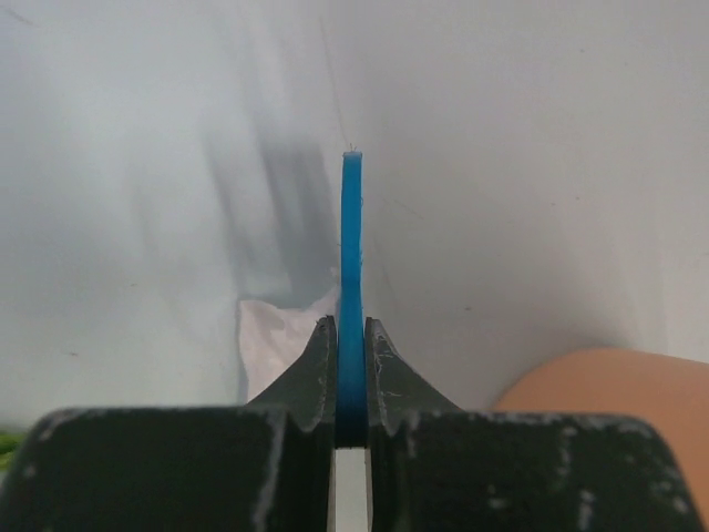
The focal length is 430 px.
Q: Based on this photo, what's the distance between pixel (19, 427) and pixel (562, 368)?
(a) 306 millimetres
(b) 134 millimetres
(c) 462 millimetres
(d) 203 millimetres
A: a
Q: depth from camera for pixel (184, 130)
(a) 224 millimetres
(b) 67 millimetres
(c) 407 millimetres
(d) 123 millimetres
A: a
Q: Camera-to-pixel (233, 282) range?
(a) 469 millimetres
(b) 236 millimetres
A: b
Q: Is it the case that pixel (562, 368) lies farther from the camera than pixel (19, 427)?
(a) Yes
(b) No
A: a
Q: Estimate the distance from the camera to pixel (228, 42).
(a) 114 millimetres
(b) 161 millimetres
(c) 227 millimetres
A: c
Q: Between pixel (233, 282) and pixel (36, 234), how far is it?
(a) 175 millimetres
(b) 324 millimetres
(c) 95 millimetres
A: c
Q: How far from pixel (228, 42) is pixel (184, 130)?
(a) 53 millimetres
(b) 37 millimetres
A: a
Q: Depth estimate for pixel (215, 279), please.
(a) 108 millimetres
(b) 233 millimetres
(c) 502 millimetres
A: b
